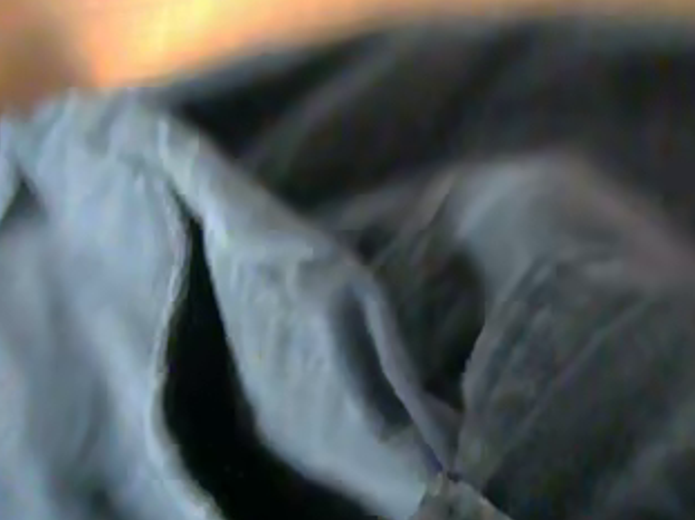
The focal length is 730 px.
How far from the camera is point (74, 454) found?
1.164 ft

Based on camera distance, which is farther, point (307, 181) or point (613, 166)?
point (307, 181)

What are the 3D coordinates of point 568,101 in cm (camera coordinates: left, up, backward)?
(-9.3, 6.7, -29.6)

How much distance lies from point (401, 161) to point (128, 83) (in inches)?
7.22

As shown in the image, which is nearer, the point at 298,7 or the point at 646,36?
the point at 646,36

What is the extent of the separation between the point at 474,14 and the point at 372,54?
0.167ft

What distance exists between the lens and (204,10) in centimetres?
40.8

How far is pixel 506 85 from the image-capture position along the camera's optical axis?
309 mm

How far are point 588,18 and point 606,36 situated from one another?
0.01 m

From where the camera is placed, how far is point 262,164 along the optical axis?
0.35 m

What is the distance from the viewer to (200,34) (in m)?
0.41

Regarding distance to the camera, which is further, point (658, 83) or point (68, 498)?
point (68, 498)

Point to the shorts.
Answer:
(620, 340)

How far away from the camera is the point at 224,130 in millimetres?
366

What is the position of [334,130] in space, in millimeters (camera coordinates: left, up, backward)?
(5, 59, -337)

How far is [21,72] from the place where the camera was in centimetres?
47.2

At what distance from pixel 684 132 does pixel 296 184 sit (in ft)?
0.56

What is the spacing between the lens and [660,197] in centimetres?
26.9
